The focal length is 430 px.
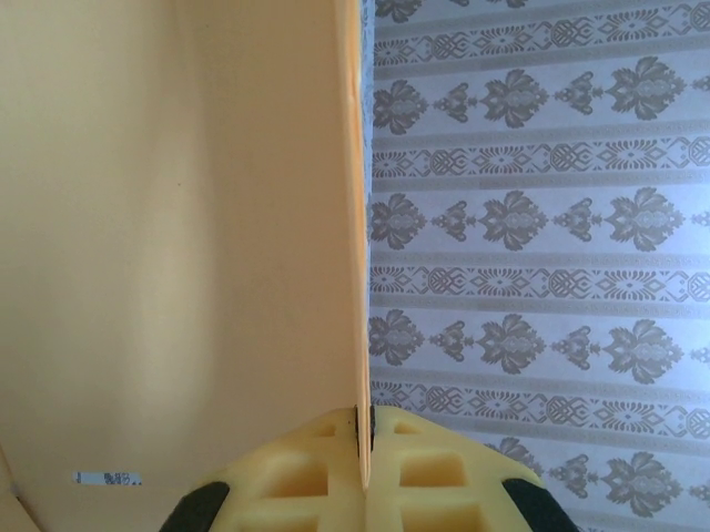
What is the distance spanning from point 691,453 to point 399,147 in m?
0.460

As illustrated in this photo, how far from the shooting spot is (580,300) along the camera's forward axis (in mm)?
476

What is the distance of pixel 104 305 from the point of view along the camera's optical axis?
0.137 metres

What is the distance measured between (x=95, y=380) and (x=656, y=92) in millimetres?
565

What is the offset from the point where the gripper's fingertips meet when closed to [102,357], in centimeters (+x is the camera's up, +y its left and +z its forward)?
(0.5, 8.6, 4.9)

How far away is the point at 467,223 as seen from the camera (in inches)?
20.06

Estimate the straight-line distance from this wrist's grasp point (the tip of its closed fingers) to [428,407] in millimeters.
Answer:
453

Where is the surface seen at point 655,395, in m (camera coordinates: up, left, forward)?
(-0.138, -0.316, 0.456)

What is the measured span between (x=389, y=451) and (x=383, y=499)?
0.040 feet

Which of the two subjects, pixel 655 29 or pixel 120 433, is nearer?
pixel 120 433

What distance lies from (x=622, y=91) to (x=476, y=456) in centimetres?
53.2

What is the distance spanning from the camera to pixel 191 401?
0.145 meters

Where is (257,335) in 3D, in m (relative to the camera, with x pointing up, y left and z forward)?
(-0.022, 0.032, 0.137)

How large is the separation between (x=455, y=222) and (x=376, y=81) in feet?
0.668

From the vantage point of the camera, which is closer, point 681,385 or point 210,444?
point 210,444

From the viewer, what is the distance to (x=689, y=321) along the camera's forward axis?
0.449 meters

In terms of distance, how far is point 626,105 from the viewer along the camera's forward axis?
46.8 cm

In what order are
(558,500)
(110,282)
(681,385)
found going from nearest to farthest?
(110,282) < (681,385) < (558,500)

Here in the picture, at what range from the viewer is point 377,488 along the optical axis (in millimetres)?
64

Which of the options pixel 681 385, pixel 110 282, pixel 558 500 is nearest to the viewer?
pixel 110 282

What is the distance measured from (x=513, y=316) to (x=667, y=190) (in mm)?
210

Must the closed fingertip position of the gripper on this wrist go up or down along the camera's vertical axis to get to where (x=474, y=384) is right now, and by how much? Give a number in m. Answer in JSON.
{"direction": "down", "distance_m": 0.103}

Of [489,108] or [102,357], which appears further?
[489,108]

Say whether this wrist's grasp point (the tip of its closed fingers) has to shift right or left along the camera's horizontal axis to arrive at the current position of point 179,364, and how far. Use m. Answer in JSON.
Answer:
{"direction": "left", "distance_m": 0.060}

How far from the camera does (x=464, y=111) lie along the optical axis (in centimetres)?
51.3

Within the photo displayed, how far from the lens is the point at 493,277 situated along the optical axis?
50.1 cm

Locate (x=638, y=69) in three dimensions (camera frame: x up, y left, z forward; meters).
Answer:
(0.214, -0.305, 0.466)
